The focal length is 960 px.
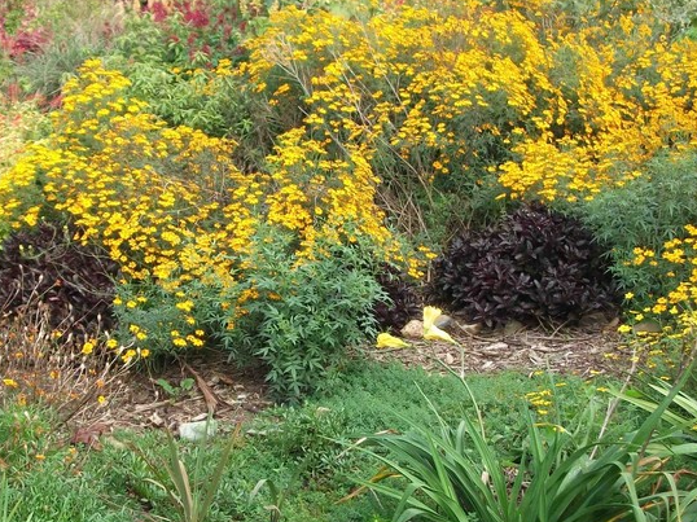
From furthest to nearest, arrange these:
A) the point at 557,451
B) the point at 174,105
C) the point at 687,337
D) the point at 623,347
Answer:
the point at 174,105, the point at 623,347, the point at 687,337, the point at 557,451

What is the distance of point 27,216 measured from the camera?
5501 millimetres

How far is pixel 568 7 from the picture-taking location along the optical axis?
8505mm

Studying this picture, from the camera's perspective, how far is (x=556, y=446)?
326 cm

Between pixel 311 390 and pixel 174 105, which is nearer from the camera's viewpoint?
pixel 311 390

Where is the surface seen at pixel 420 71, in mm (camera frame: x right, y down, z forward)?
(517, -1379, 7191)

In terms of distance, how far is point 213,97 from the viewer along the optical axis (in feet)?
25.1

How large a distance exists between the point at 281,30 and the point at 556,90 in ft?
7.15

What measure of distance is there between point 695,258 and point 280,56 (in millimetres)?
3519

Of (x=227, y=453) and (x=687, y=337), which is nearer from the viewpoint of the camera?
(x=227, y=453)

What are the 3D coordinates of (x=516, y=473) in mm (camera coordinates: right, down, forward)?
(647, 825, 3768)

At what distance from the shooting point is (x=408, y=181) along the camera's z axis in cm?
697

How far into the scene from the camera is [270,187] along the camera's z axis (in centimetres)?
617

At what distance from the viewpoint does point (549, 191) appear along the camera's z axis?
628cm

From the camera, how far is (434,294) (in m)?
6.26

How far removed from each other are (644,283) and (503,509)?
9.60 feet

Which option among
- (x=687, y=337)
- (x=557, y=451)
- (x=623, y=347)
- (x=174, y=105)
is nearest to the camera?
(x=557, y=451)

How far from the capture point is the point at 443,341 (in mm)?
5655

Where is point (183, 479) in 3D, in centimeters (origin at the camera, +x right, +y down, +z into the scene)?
(-59, 79, 340)

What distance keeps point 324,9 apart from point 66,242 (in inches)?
139

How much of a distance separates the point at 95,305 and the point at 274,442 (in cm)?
168

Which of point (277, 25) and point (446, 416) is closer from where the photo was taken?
point (446, 416)

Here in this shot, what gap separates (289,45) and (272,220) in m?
2.51
